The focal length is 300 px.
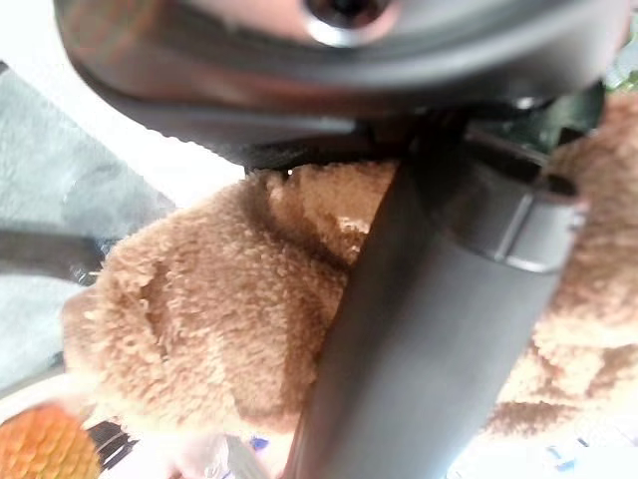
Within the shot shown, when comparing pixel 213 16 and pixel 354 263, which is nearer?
pixel 213 16

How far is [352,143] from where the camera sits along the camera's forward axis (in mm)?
68

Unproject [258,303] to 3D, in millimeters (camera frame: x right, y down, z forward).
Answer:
(-20, 14, 79)

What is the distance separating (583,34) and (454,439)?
0.274 feet

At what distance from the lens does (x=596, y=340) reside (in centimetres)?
6.7

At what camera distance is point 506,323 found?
0.205 ft

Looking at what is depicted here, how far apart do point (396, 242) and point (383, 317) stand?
0.02 m

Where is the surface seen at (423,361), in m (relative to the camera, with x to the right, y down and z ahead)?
(0.019, 0.024, 0.065)

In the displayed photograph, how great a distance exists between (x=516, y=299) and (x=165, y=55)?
77 mm

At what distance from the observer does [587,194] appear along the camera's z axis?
64 mm

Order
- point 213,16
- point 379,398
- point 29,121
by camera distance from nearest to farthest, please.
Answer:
point 213,16
point 379,398
point 29,121

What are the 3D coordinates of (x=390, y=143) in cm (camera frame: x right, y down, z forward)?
(1.3, -2.4, 6.7)

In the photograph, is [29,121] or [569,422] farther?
[29,121]

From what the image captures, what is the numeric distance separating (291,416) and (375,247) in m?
0.06

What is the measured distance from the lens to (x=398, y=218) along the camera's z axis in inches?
2.50

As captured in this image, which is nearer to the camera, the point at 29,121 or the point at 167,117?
the point at 167,117

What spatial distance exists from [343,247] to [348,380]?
33 mm

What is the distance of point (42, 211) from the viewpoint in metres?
0.58

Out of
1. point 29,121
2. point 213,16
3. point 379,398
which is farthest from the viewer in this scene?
point 29,121

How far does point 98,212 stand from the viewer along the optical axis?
2.030ft

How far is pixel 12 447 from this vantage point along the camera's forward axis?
0.29 metres

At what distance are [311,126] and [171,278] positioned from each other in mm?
53

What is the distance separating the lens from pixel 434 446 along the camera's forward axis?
74 millimetres
